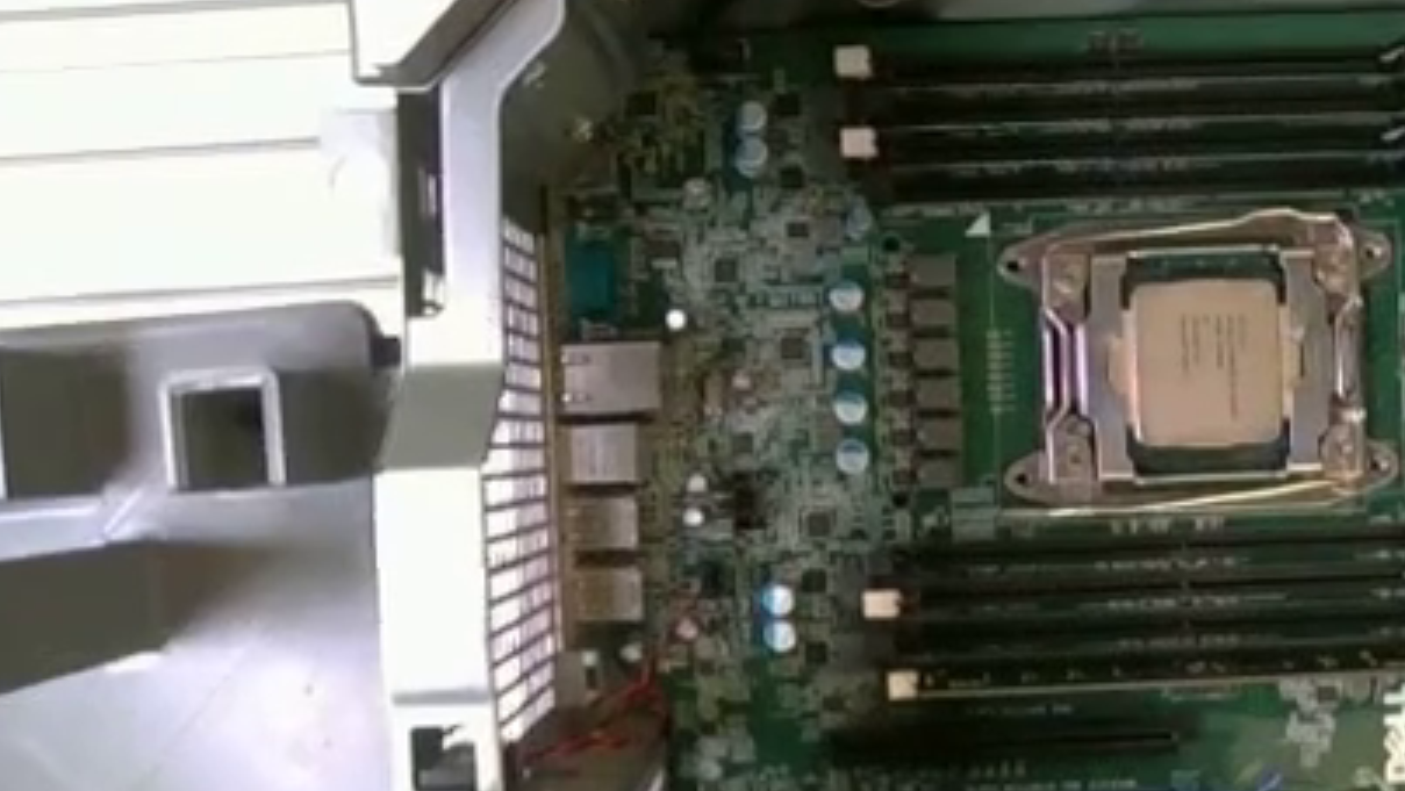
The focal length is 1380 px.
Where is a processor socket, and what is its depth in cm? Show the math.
Position in the image: (1204, 343)
Opposite edges: (1045, 362), (1362, 357)
Apparent size = √((1362 - 1045)² + (362 - 357)²) = 317 px
Real size ≈ 8.2 cm
Distance = focal length · real size / apparent size = 1380 · 8.2 / 317 = 35.7 cm
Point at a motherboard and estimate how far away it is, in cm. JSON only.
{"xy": [1148, 454], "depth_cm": 35.5}
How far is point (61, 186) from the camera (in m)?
0.379
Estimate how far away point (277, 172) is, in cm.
37.8
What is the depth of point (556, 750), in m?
0.306
